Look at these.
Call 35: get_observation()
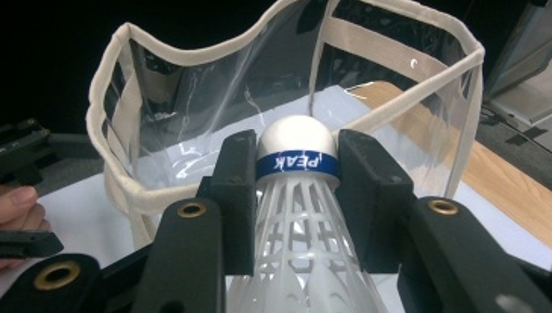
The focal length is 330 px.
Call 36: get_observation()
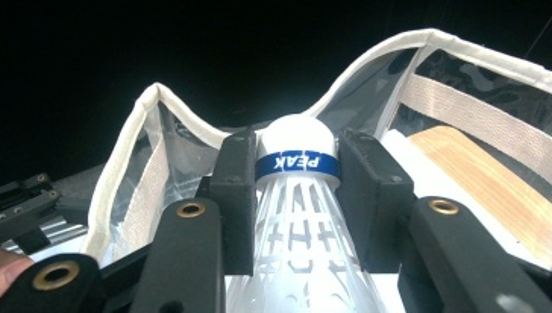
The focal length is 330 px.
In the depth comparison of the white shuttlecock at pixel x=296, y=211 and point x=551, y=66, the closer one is the white shuttlecock at pixel x=296, y=211.
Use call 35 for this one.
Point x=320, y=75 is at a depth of 365mm.
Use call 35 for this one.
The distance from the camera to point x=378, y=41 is 317mm.
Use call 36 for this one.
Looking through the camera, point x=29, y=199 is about 242mm away.
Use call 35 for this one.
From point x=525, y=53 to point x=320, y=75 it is 1487mm.
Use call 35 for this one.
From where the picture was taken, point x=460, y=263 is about 58mm away.
